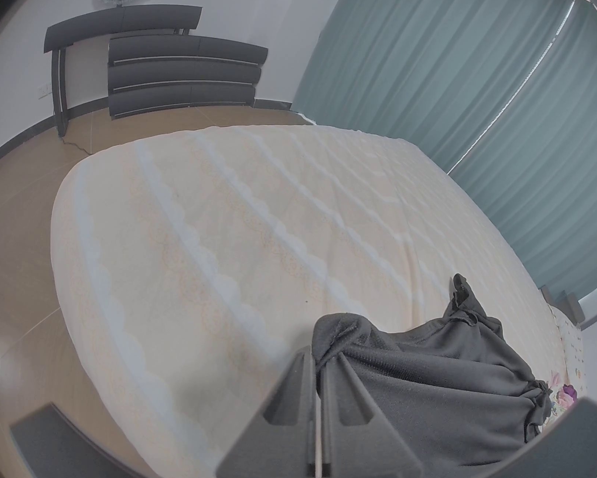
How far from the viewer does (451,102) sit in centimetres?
95.3

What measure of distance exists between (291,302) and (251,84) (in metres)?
1.939

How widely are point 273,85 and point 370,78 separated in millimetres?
889

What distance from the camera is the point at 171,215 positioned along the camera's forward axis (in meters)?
0.151

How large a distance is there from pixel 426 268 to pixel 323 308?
0.186 m

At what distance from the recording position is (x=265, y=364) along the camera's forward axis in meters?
0.109

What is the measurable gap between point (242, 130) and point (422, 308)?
355 millimetres

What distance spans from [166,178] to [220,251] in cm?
10.3

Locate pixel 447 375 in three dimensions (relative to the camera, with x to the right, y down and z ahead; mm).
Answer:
(136, 125, 120)

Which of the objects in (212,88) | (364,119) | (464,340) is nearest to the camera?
(464,340)

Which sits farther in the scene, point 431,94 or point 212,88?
point 212,88

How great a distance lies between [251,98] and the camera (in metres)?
1.530

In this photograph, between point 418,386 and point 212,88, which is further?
point 212,88

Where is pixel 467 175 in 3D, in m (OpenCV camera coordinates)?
(1.238, -0.496, 1.071)

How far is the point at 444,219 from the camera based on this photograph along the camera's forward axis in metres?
0.395

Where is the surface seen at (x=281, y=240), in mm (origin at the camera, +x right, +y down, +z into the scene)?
(-16, 2, 179)

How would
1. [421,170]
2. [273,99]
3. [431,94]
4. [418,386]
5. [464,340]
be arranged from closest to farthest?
1. [418,386]
2. [464,340]
3. [421,170]
4. [431,94]
5. [273,99]

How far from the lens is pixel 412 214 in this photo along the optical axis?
32.6 cm

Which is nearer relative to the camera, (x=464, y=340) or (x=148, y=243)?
(x=148, y=243)

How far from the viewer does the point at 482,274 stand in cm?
31.1

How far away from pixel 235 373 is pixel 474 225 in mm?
792

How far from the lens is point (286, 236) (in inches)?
7.29

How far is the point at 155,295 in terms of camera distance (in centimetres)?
11.1
